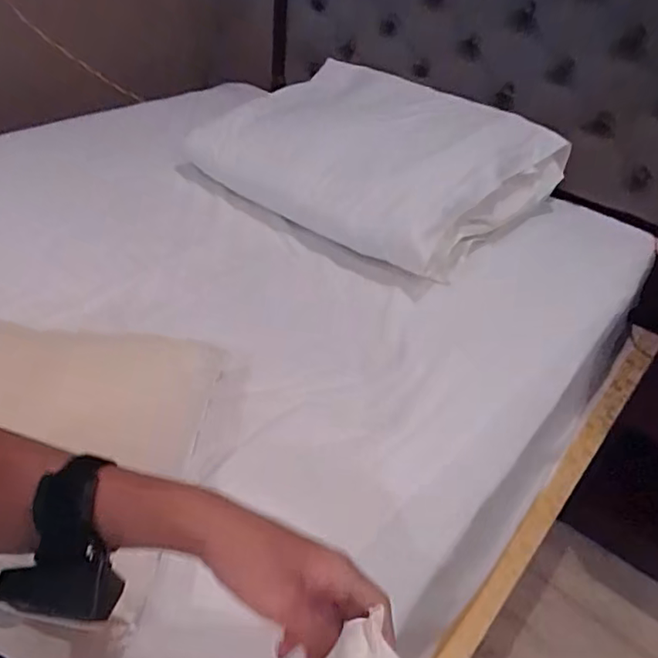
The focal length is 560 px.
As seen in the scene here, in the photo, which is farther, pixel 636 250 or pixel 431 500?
pixel 636 250

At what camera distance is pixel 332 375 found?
0.82 meters

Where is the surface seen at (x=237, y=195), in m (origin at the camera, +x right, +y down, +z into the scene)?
(-0.198, -0.290, 1.218)

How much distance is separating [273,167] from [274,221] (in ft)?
0.36

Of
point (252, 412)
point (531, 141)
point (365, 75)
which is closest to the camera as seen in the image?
point (252, 412)

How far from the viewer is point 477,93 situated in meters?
1.46

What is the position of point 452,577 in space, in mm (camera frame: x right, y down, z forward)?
(151, 302, 686)

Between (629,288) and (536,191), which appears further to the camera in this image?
(536,191)

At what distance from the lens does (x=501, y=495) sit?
0.86 meters

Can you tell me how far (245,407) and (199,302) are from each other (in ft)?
0.94

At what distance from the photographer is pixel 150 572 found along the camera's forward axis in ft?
1.67

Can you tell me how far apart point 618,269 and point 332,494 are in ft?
2.54

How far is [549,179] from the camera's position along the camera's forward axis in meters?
1.25

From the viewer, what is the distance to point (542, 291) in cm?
103.8

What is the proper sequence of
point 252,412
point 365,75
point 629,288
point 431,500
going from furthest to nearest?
point 365,75 > point 629,288 > point 252,412 > point 431,500

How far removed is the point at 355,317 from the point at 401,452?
0.29 meters

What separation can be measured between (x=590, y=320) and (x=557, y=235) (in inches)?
9.78

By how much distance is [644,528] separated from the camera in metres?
1.16

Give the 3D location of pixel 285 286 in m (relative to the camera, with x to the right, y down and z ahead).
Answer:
(-0.079, -0.076, 1.023)

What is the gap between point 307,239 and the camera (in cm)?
112.6

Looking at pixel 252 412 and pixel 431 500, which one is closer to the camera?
pixel 431 500

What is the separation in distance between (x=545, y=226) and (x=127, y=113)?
1.03m

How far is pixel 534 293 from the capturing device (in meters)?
1.03
